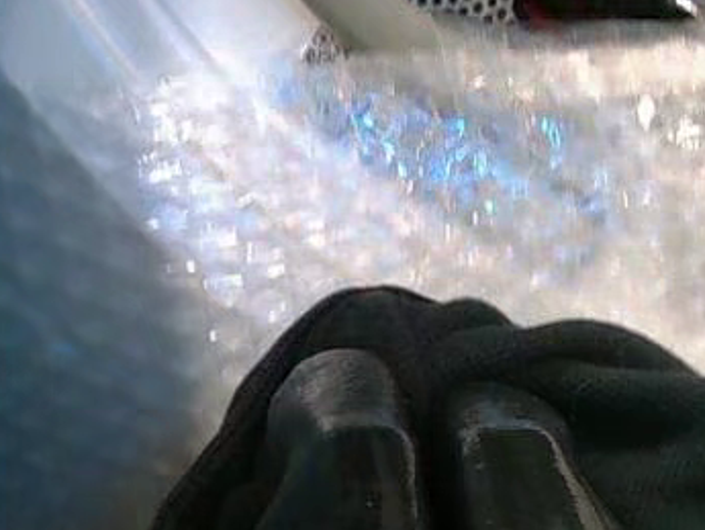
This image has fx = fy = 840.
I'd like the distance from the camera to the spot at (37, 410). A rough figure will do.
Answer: 7 inches
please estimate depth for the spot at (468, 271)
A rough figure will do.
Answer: 7 inches
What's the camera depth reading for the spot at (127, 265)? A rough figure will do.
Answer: 7 inches
